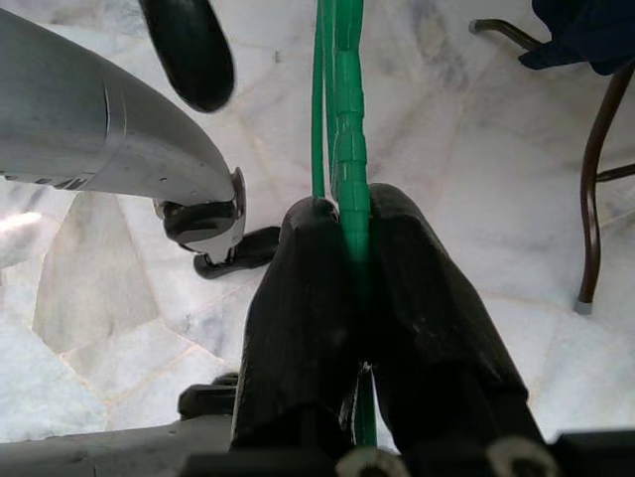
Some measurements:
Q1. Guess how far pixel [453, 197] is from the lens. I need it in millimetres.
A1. Estimated at 762 millimetres.

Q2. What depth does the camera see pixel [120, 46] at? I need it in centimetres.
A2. The camera is 84.2 centimetres from pixel [120, 46].

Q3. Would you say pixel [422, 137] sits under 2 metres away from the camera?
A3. yep

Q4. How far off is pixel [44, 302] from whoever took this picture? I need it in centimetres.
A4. Somewhere near 79.2 centimetres.

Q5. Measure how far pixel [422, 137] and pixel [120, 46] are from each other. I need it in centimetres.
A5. About 65.9 centimetres apart.

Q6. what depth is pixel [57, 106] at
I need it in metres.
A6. It's 0.218 metres away.

